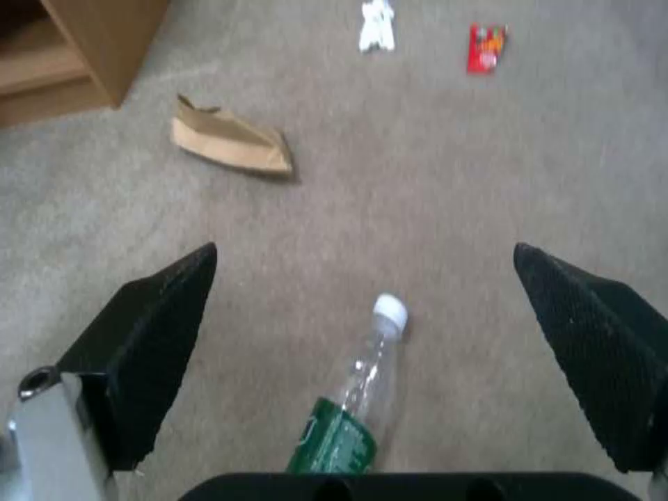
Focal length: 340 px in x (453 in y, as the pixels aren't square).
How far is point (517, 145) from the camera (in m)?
0.391
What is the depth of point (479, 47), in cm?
48.4
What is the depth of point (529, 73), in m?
0.443
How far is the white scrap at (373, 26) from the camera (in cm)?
58.9
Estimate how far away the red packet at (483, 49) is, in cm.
45.7
